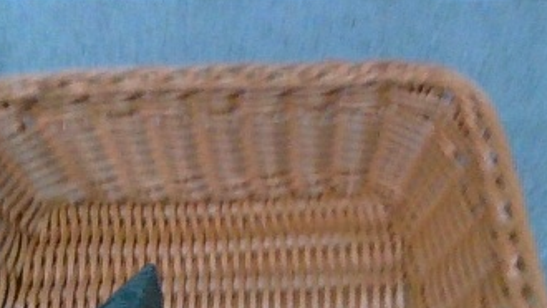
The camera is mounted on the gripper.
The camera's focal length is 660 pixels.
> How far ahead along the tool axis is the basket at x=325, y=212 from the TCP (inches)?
7.3 inches from the fingertips.
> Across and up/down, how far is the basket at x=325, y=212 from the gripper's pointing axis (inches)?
Move the gripper 0.2 inches right and 4.9 inches down.
